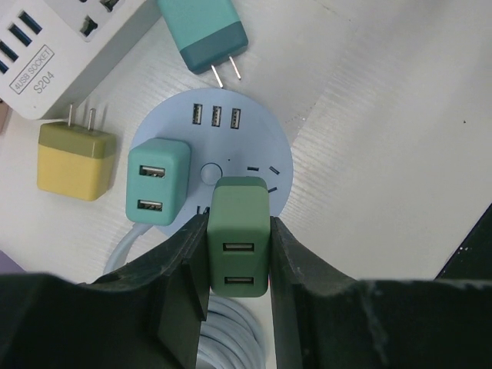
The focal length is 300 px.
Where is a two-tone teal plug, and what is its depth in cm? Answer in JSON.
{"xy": [205, 27], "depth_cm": 17.3}
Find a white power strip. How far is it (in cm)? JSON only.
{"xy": [60, 45], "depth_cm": 16.9}
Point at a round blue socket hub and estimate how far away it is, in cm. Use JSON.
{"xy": [236, 138], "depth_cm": 19.0}
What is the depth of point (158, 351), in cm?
7.4
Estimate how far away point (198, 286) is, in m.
0.112
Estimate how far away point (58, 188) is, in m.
0.197
